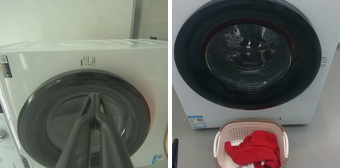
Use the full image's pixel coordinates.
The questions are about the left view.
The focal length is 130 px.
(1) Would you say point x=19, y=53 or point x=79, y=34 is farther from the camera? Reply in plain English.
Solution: Between point x=19, y=53 and point x=79, y=34, the one lying at greater depth is point x=79, y=34.
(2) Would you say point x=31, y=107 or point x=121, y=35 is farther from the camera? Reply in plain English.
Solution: Between point x=31, y=107 and point x=121, y=35, the one lying at greater depth is point x=121, y=35.
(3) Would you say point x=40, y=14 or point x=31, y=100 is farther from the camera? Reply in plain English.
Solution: Between point x=40, y=14 and point x=31, y=100, the one lying at greater depth is point x=40, y=14.
